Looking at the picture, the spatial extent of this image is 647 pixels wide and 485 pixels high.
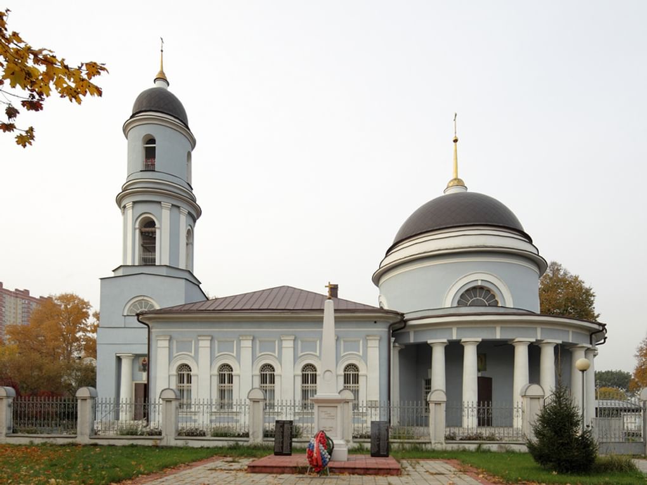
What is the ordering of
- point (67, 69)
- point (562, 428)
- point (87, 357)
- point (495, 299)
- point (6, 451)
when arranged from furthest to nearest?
1. point (87, 357)
2. point (495, 299)
3. point (6, 451)
4. point (562, 428)
5. point (67, 69)

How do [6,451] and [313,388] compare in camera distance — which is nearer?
[6,451]

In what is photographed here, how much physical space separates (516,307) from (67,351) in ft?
98.5

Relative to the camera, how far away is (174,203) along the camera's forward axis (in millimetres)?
24516

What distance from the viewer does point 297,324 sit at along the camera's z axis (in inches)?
813

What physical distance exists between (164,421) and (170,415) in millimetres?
223

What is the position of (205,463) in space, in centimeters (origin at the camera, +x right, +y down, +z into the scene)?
(-280, 526, 1303)

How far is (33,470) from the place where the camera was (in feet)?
36.1

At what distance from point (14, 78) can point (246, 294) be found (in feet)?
61.1

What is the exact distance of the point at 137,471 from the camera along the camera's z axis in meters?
11.2

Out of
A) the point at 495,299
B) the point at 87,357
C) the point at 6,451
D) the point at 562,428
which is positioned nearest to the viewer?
the point at 562,428

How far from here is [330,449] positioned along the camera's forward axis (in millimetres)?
11602

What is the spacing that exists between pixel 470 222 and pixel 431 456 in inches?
474

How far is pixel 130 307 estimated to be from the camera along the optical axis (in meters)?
23.2

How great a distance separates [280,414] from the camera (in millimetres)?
19906

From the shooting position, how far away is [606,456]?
41.2 ft

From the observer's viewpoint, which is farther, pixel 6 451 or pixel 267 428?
pixel 267 428

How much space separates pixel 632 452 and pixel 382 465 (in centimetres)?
901

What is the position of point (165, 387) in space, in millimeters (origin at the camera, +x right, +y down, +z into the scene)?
(-5789, 5314, 20047)

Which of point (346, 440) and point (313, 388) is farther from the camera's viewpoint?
point (313, 388)

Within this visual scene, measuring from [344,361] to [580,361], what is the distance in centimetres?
819

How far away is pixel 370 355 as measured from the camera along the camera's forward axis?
66.5ft

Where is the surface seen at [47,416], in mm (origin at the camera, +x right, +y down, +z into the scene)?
(-8526, 5377, 16953)
